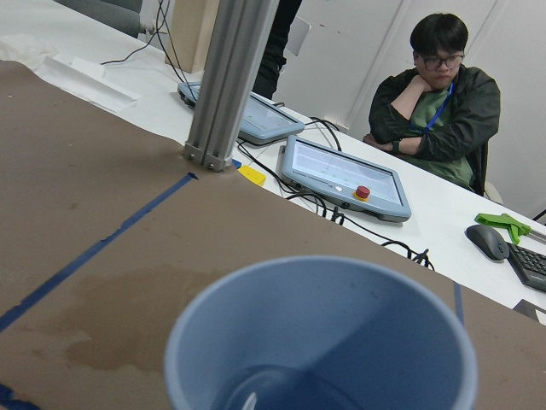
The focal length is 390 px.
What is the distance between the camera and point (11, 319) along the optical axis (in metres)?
0.30

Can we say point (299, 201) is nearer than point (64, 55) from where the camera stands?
Yes

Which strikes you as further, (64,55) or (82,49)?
(82,49)

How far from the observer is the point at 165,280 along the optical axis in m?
0.39

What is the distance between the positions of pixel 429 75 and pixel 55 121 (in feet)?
4.52

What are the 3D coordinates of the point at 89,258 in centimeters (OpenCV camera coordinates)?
(-17.8, 5.3, 37.9)

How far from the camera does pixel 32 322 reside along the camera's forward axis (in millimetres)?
309

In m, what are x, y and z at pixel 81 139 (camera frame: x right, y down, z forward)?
(-0.262, -0.087, 0.537)

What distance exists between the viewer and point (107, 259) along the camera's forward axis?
15.18 inches

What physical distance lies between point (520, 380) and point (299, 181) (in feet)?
1.65

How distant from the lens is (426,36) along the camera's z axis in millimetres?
1444

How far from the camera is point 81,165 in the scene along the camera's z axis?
49.1 centimetres

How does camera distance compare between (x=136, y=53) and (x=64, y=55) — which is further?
(x=136, y=53)

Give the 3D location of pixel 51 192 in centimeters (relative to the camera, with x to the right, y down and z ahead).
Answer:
(-24.5, -1.2, 43.5)

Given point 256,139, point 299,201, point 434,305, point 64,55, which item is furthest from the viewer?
point 64,55

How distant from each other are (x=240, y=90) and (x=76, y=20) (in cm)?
105.0

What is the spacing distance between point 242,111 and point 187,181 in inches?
4.79

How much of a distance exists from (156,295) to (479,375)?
0.35 m

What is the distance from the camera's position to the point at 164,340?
33.5cm

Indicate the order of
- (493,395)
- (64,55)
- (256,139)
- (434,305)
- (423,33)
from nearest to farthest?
(434,305) < (493,395) < (256,139) < (64,55) < (423,33)

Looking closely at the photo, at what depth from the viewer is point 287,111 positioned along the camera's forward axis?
1175mm

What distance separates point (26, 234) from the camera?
37.6 centimetres

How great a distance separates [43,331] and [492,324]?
0.51 metres
